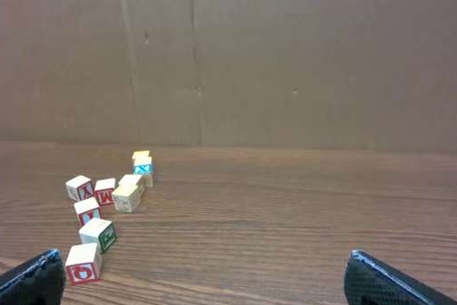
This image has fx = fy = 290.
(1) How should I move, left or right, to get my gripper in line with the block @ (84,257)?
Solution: Left
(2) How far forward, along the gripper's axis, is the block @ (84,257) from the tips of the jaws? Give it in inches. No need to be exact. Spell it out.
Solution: Seven inches
